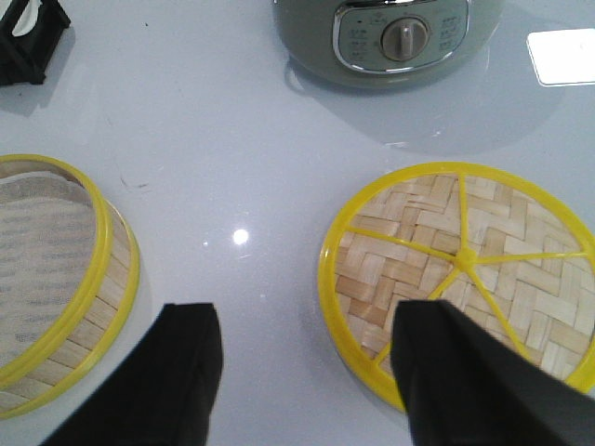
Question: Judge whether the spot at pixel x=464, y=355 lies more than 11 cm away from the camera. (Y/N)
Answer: N

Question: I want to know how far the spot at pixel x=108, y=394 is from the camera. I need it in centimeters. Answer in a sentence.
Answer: From the viewpoint of this photo, the spot at pixel x=108, y=394 is 7.5 cm away.

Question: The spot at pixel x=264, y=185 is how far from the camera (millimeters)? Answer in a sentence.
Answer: The distance from the camera to the spot at pixel x=264, y=185 is 449 mm.

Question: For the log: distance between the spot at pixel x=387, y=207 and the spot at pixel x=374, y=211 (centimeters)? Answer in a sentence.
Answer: The real-world distance between the spot at pixel x=387, y=207 and the spot at pixel x=374, y=211 is approximately 1.1 cm.

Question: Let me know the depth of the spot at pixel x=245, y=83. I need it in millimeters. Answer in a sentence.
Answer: From where the picture was taken, the spot at pixel x=245, y=83 is about 526 mm away.

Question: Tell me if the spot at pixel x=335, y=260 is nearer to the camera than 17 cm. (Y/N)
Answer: N

